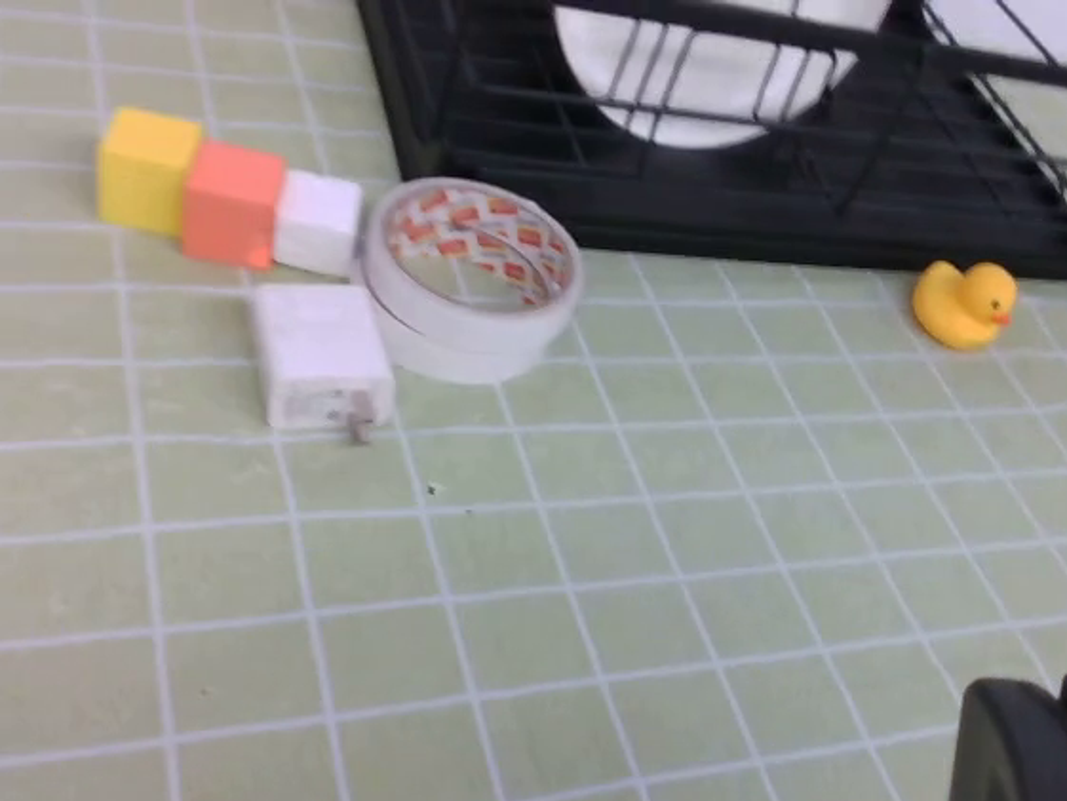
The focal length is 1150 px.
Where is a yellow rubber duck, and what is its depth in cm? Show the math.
Pixel: (961, 309)
Edge pixels: (913, 303), (1012, 307)
Size in the image = sqrt((1012 - 913)**2 + (307 - 303)**2) = 99 px
Real size ~ 5.0 cm
Depth = focal length * real size / size in the image = 1150 * 5.0 / 99 = 58.1 cm
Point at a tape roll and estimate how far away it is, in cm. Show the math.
Pixel: (476, 223)
Edge pixels: (366, 241), (581, 294)
Size in the image = sqrt((581 - 366)**2 + (294 - 241)**2) = 221 px
Real size ~ 9.2 cm
Depth = focal length * real size / size in the image = 1150 * 9.2 / 221 = 47.9 cm
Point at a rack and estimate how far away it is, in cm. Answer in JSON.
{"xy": [910, 170], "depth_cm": 70.1}
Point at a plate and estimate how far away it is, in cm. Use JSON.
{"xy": [628, 61], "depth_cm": 61.2}
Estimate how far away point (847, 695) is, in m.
0.44
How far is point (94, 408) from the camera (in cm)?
42.4
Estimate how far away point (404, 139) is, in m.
0.57
